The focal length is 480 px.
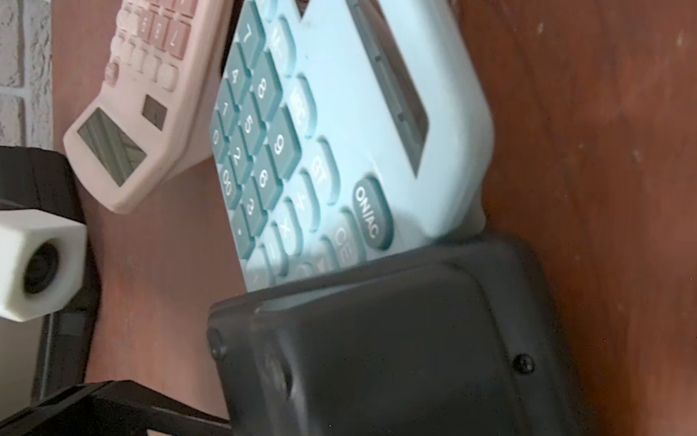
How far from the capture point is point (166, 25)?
10.16 inches

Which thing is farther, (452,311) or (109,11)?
(109,11)

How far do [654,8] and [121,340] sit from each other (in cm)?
39.9

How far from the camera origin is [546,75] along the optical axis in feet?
0.36

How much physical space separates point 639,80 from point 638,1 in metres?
0.01

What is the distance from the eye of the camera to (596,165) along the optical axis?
0.10 metres

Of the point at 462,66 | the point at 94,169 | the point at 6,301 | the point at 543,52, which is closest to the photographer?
the point at 462,66

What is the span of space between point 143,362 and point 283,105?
26.3 cm

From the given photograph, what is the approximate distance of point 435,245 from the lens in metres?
0.10

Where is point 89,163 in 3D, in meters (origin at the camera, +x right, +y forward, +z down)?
(-0.133, 0.283, -0.025)

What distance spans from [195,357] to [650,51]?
260 millimetres

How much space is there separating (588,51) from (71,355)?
0.48 metres

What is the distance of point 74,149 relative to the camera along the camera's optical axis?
0.993 feet

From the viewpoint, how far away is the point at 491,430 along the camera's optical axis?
3.28 inches

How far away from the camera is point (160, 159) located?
23.7cm

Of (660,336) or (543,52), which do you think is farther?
(543,52)

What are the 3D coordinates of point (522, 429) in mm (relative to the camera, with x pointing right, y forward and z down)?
(32, 82, 37)

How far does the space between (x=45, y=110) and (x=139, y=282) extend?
0.44 m

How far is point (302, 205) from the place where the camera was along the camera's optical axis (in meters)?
0.15

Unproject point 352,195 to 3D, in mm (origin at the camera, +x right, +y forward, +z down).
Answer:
(2, 124, -5)

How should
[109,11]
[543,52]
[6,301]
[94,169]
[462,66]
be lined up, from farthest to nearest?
[109,11]
[94,169]
[6,301]
[543,52]
[462,66]

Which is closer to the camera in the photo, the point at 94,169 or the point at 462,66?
the point at 462,66

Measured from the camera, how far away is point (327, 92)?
132 millimetres
